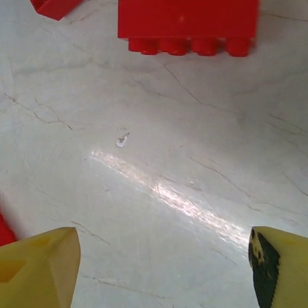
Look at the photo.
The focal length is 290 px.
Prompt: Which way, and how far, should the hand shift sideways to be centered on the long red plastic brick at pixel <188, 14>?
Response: right by 11 mm

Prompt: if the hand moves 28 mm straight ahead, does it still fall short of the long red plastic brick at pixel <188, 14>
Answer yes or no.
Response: yes

